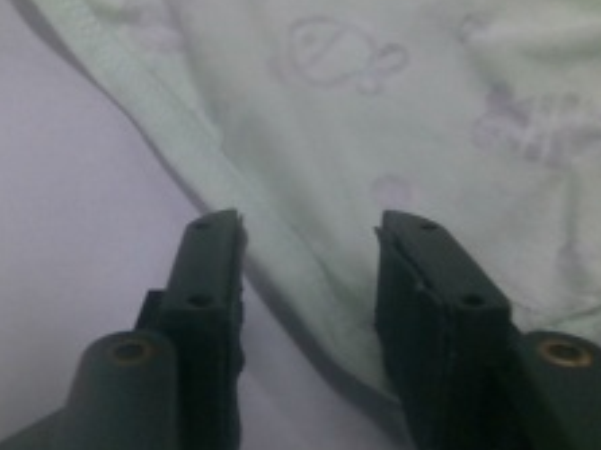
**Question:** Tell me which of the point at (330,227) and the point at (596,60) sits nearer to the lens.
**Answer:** The point at (330,227).

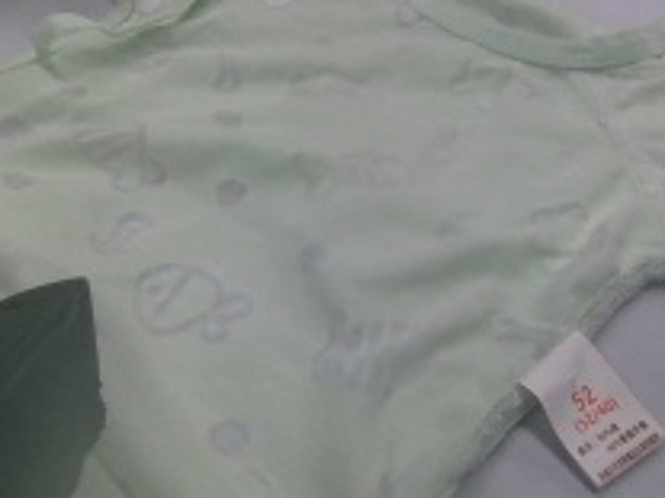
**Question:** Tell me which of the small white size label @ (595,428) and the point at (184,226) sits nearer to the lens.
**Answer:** The small white size label @ (595,428).

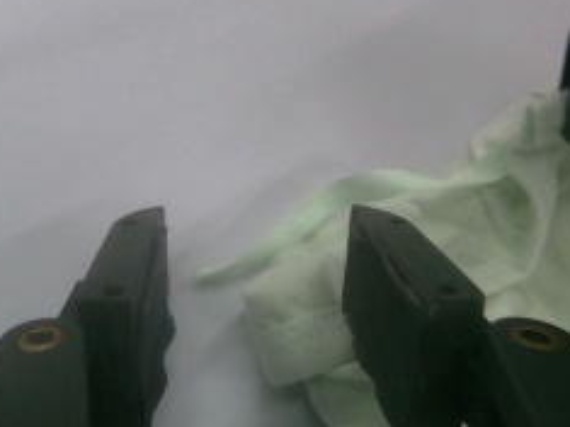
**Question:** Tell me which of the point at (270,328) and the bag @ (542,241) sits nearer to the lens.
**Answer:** The point at (270,328).

